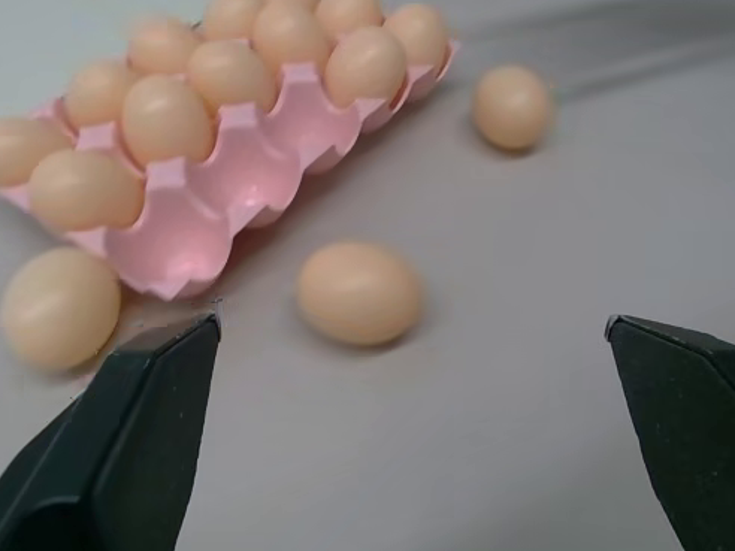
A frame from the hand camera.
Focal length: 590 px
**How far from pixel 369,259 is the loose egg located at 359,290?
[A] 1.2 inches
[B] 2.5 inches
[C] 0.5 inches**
C

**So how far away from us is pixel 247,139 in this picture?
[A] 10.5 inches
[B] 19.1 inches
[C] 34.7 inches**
A

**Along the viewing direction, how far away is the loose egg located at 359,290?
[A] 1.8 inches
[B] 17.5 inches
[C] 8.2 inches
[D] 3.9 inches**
C

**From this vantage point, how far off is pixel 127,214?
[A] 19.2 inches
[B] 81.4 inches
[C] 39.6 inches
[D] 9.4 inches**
D

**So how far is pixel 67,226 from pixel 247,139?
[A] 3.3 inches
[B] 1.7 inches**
A

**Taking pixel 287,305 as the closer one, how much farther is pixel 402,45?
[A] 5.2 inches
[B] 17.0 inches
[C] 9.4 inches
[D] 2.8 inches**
D

